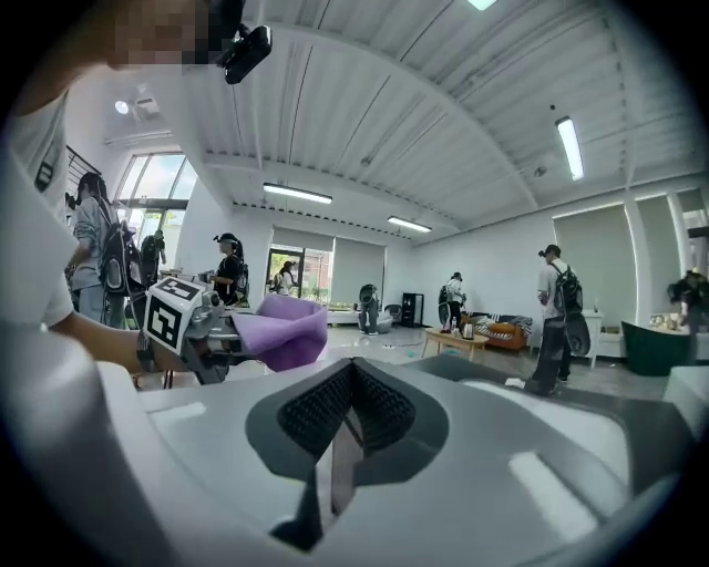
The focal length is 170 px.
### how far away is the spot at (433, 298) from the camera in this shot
4.57 m

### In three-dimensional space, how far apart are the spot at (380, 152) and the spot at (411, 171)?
0.61 m

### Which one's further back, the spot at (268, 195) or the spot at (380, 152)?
the spot at (268, 195)

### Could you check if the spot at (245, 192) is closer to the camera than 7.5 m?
yep

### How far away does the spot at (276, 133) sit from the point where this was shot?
1.68 m

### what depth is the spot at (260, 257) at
3.91 m

